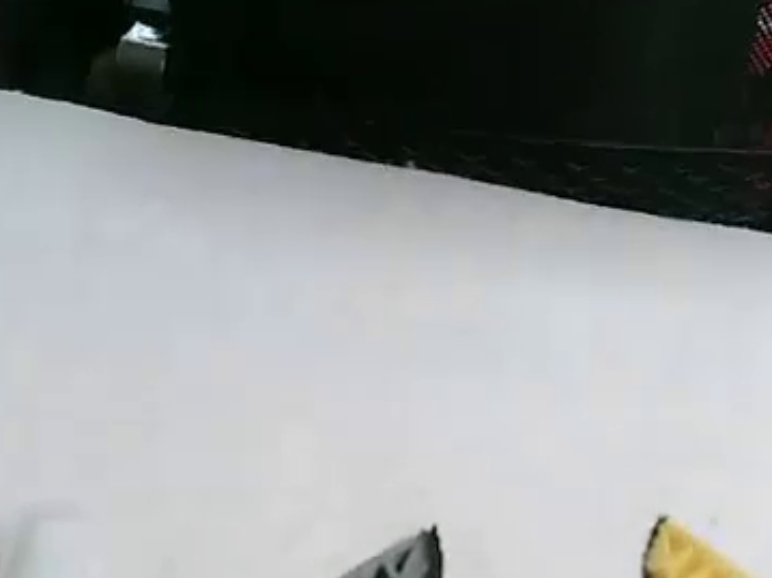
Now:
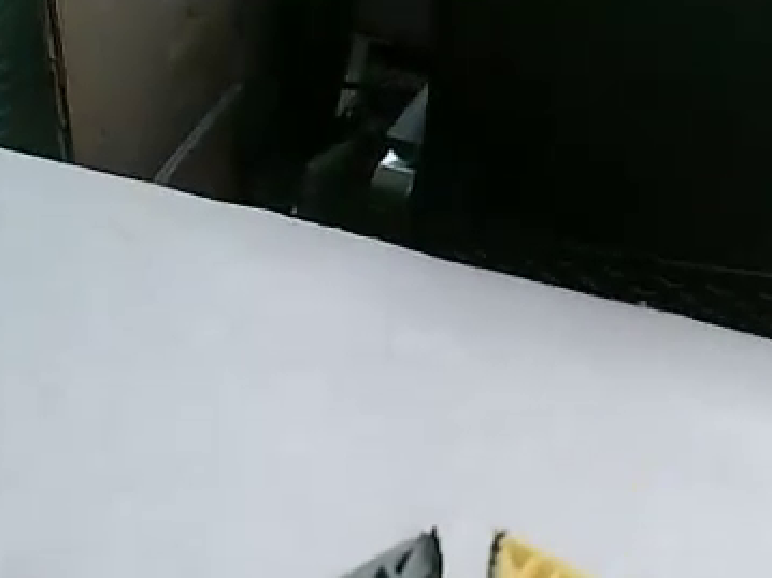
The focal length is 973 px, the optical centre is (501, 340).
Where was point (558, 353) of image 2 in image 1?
[313, 231]
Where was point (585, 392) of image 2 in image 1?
[349, 274]
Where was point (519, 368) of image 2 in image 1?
[263, 253]
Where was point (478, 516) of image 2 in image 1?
[206, 440]
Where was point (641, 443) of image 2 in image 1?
[419, 329]
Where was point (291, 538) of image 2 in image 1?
out of view
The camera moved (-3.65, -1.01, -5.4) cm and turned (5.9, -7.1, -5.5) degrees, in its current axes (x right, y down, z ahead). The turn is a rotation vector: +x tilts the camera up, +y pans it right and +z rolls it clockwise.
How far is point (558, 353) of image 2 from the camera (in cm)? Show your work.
Same point in image 1: (313, 231)
Lens distortion: small
Without the rotation = (313, 231) rotated by (-5.9, 7.1, 5.5) degrees = (443, 321)
Disparity in x = 443 - 558 = -115 px
Pixels from centre = 443 - 501 = -58 px
Depth = (focal length * move right - pixels from centre * move ahead) / disparity = (973 * (-3.65) - (-58) * (-5.4)) / (-115) = (-3551.45 - 313.2) / (-115) = -3864.65 / (-115) = 33.6 cm
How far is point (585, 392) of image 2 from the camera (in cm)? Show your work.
Same point in image 1: (349, 274)
Lens distortion: small
Without the rotation = (349, 274) rotated by (-5.9, 7.1, 5.5) degrees = (473, 366)
Disparity in x = 473 - 585 = -112 px
Pixels from centre = 473 - 501 = -28 px
Depth = (focal length * move right - pixels from centre * move ahead) / disparity = (973 * (-3.65) - (-28) * (-5.4)) / (-112) = (-3551.45 - 151.2) / (-112) = -3702.65 / (-112) = 33.1 cm
